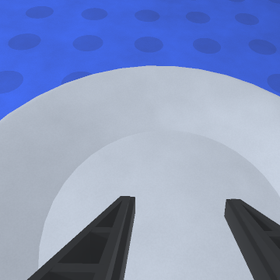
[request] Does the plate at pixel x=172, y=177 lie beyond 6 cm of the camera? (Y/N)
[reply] Y.
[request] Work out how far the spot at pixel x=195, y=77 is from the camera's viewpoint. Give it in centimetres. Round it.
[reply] 17
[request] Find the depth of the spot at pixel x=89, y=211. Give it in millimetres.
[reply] 131
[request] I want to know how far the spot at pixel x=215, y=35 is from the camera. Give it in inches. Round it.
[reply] 10
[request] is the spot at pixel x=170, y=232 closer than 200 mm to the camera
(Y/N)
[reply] Y.
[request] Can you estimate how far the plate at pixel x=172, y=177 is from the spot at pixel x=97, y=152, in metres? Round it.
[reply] 0.05
